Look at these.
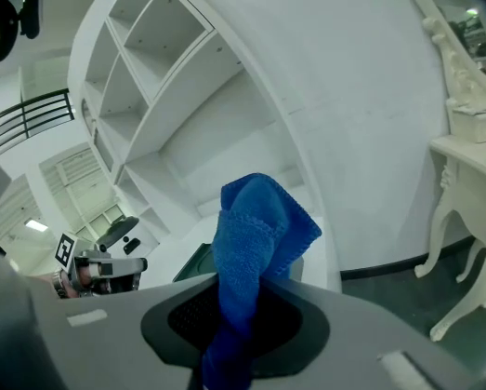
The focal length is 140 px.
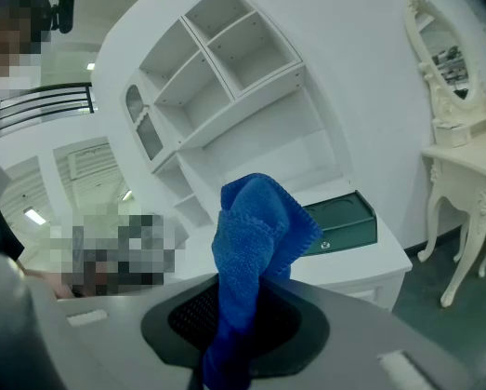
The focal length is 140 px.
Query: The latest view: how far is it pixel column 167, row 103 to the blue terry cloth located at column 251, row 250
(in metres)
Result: Looks like 0.978 metres.
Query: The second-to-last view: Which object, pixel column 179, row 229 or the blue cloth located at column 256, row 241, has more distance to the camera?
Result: The farther one is pixel column 179, row 229.
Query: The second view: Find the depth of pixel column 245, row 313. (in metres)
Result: Depth: 0.072 metres.
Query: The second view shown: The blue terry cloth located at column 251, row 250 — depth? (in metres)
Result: I'd estimate 0.082 metres.
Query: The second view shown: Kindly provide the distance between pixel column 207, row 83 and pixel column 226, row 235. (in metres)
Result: Looks like 0.967 metres.
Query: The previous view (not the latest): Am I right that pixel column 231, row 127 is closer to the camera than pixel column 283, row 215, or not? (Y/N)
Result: N
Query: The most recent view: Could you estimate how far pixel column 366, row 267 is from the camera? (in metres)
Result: It's 0.206 metres away.
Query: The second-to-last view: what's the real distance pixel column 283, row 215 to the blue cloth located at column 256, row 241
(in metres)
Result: Best guess: 0.029 metres.
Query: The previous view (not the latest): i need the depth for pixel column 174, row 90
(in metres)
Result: Pixel column 174, row 90 sits about 0.358 metres away.
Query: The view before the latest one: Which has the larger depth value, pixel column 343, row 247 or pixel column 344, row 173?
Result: Pixel column 343, row 247 is the farther one.
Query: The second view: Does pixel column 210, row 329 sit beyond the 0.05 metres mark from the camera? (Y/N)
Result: Y
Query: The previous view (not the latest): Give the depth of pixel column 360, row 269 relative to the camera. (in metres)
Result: 0.638 metres from the camera.
